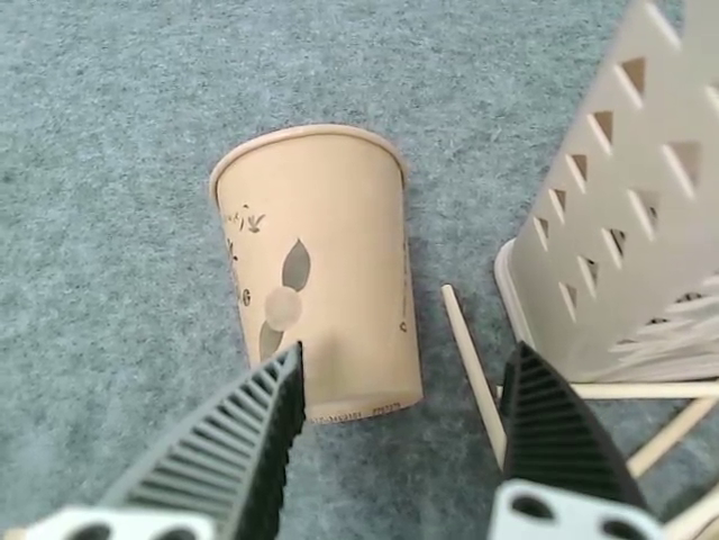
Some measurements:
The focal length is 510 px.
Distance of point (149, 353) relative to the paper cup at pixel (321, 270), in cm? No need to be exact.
10 cm.
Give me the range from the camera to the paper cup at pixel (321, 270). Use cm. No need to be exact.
16 cm.
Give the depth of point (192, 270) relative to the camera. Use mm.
222 mm.
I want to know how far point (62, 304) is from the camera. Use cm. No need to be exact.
22 cm.
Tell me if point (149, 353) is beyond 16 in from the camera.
No.
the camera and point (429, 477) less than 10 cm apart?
No.
